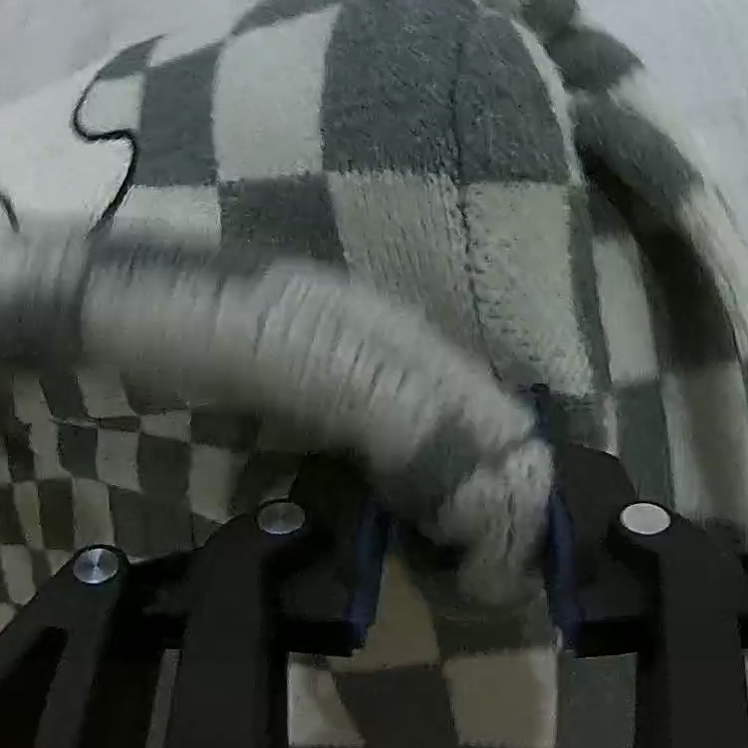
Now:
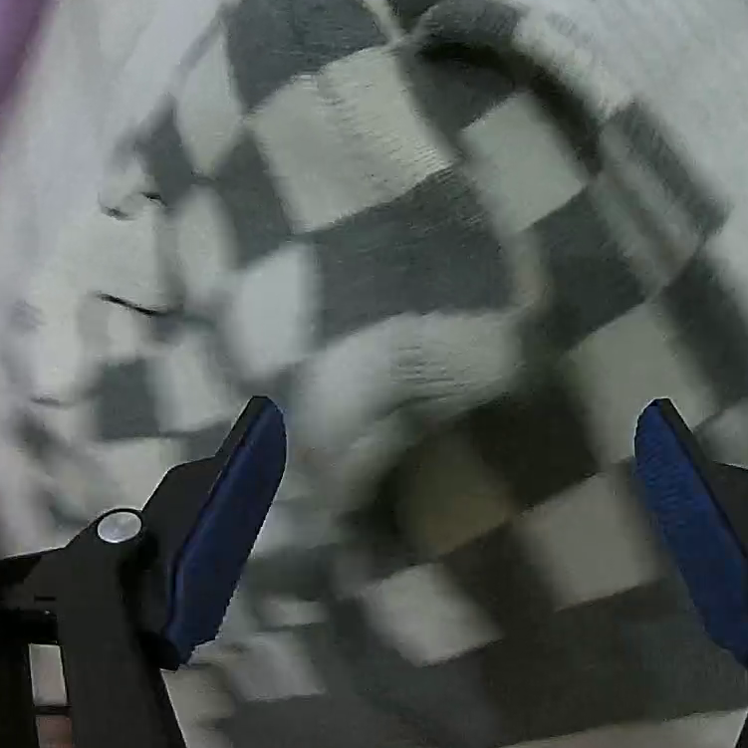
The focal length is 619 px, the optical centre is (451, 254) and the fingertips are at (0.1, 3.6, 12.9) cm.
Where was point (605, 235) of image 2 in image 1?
[664, 437]
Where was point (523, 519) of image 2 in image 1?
[446, 664]
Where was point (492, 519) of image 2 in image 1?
[424, 655]
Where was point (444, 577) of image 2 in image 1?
[332, 686]
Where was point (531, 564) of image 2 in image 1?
[432, 700]
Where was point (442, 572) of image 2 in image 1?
[333, 682]
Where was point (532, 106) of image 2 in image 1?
[637, 262]
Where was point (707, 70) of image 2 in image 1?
out of view
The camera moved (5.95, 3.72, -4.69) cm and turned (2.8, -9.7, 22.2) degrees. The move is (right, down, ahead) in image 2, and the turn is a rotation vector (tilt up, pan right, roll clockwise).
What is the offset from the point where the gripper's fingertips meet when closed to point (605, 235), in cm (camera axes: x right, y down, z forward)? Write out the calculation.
Same point in image 1: (664, 437)
Lens distortion: large, but it has little effect on this depth
Without the rotation = (664, 437) rotated by (-2.8, 9.7, -22.2) degrees = (858, 362)
Parallax in x = 858 − 605 = 253 px
Pixels from centre = 858 − 451 = 407 px
Depth = (focal length × move right − pixels from centre × move ahead) ÷ parallax = (619 × 5.95 − 407 × (-4.69)) ÷ 253 = (3683.05 − (-1908.83)) ÷ 253 = 5591.88 ÷ 253 = 22.1 cm
Right of the camera = (x − centre x) × depth ÷ focal length = (605 − 451) × 22.1 ÷ 619 = 5.5 cm
Down from the camera = (y − centre y) × depth ÷ focal length = (235 − 254) × 22.1 ÷ 619 = -0.7 cm
From the fingertips = (right, down, depth) − fingertips = (5.5, -0.7, 22.1) − (0.1, 3.6, 12.9) = (5.4, -4.3, 9.2) cm
Between the fingers? no
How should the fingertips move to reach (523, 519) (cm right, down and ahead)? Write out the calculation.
Same point in image 1: (446, 664)
Lens distortion: too large to triangulate
Estimated depth ≈ 22.4 cm
Right of the camera ≈ 2.8 cm
Down from the camera ≈ 10.3 cm
From the fingertips = (right, down, depth) − fingertips = (2.8, 10.3, 22.4) − (0.1, 3.6, 12.9) = (2.7, 6.7, 9.5) cm
Between the fingers? no
